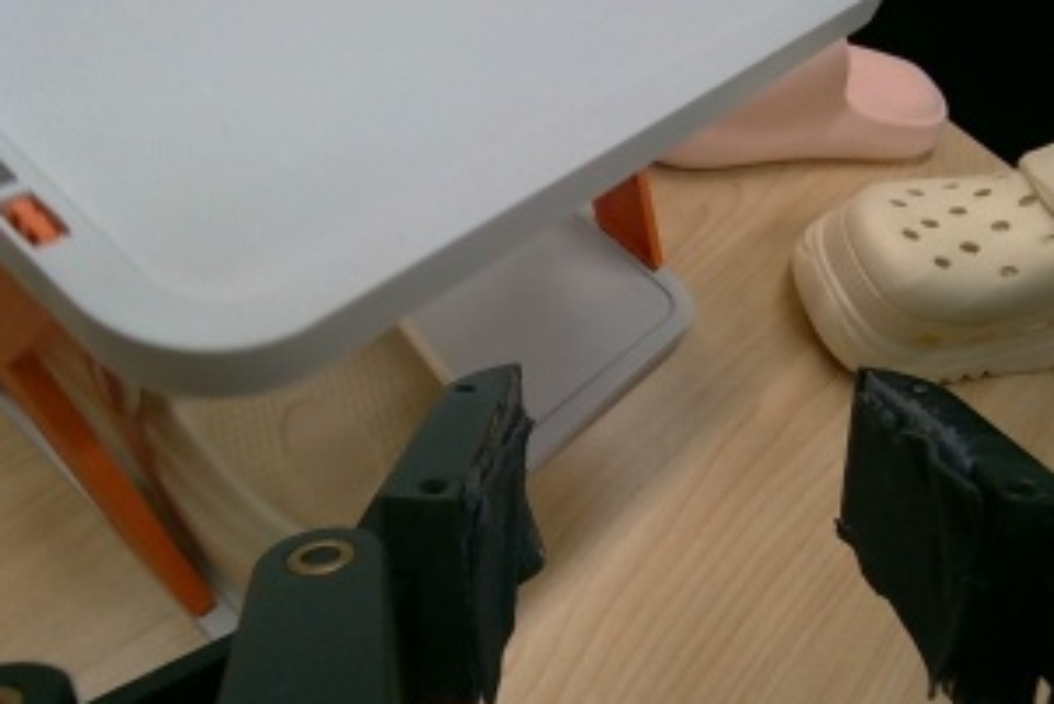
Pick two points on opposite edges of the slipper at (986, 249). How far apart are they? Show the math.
True size ≈ 10.1 cm
Opposite edges: (979, 176), (998, 371)
Apparent size = √((998 − 979)² + (371 − 176)²) = 196 px
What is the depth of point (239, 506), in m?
0.200
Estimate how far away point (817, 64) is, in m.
0.409
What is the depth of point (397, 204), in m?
0.127
